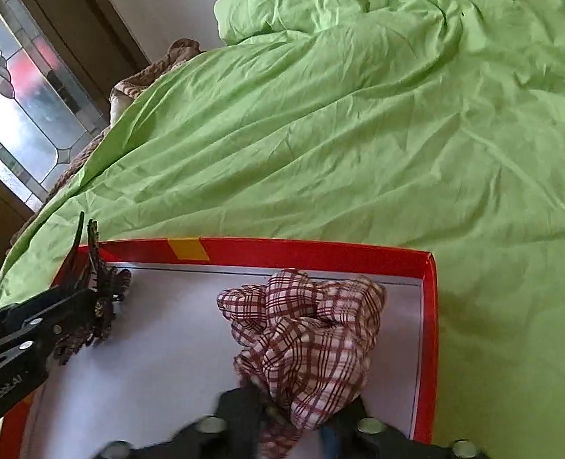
pixel (149, 89) camera range	39.1 centimetres
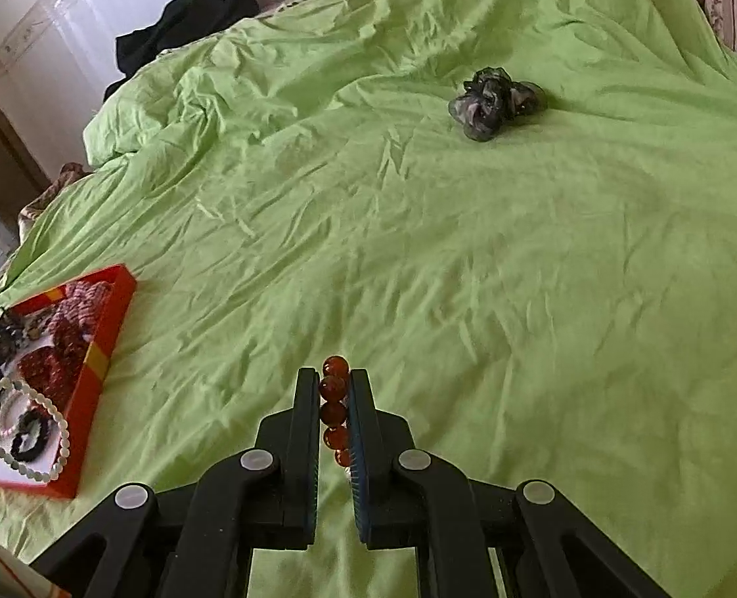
pixel (625, 272) camera range	23.3 centimetres
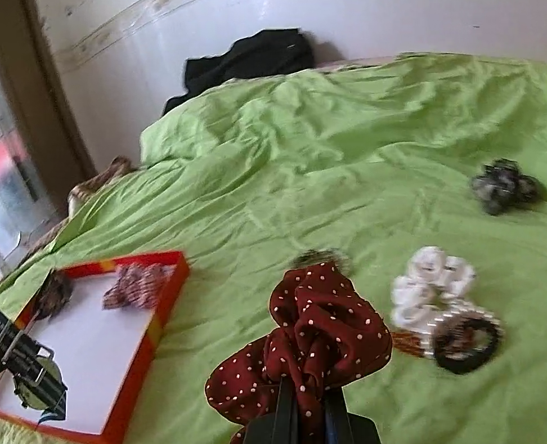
pixel (236, 400) camera range	12.3 centimetres
